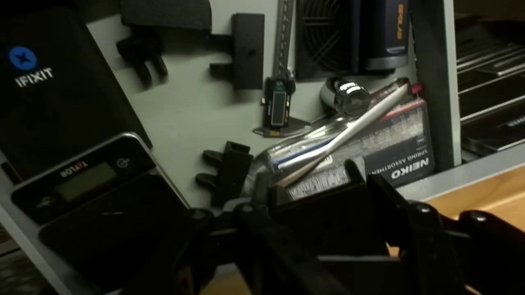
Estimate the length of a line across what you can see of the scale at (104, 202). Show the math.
True span: about 16.1 cm
Edge pixels: (51, 248), (161, 169)
Apparent span = sqrt((161 - 51)^2 + (248 - 169)^2) = 135 px
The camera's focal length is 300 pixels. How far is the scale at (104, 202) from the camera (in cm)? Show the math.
Depth = focal length * true span / apparent span = 300 * 16.1 / 135 = 35.8 cm
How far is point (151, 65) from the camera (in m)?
0.340
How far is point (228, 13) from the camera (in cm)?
33.3
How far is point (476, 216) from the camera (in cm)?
11.5
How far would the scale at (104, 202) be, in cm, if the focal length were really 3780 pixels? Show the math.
Depth = focal length * true span / apparent span = 3780 * 16.1 / 135 = 450.8 cm
